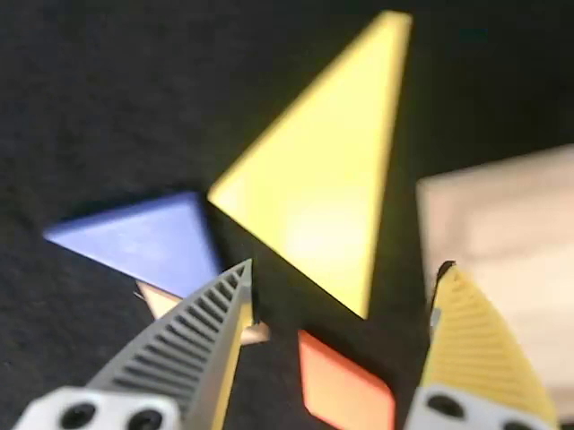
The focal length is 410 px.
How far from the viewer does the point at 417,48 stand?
0.343 feet

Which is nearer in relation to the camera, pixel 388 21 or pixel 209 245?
pixel 388 21

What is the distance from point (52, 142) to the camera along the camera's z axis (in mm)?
114

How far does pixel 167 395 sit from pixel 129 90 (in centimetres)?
7.6

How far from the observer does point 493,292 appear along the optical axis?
0.460 ft

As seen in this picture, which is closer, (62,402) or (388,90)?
(62,402)

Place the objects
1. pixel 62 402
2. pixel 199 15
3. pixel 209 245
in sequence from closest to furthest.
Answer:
1. pixel 62 402
2. pixel 199 15
3. pixel 209 245

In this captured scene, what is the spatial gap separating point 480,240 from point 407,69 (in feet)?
0.196

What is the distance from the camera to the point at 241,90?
0.109m

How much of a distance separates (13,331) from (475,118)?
6.56 inches

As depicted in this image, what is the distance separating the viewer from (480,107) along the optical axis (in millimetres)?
111

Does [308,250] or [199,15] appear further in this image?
[308,250]

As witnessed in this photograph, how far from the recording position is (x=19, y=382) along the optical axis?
6.24 inches

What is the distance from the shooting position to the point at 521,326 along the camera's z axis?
0.484ft

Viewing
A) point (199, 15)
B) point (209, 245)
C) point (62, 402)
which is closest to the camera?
point (62, 402)

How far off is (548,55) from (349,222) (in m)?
0.068

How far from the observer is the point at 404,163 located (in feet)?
0.390

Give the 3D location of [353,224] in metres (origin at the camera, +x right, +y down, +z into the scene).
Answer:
(0.024, 0.005, 0.128)

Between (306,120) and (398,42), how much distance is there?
3.0cm

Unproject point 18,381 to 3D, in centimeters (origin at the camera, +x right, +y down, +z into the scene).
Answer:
(-10.1, 6.7, 15.8)

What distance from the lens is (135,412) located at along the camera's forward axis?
69 mm

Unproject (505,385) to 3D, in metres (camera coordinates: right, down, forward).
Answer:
(0.043, 0.034, 0.078)

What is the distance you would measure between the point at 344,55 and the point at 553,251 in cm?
9.4
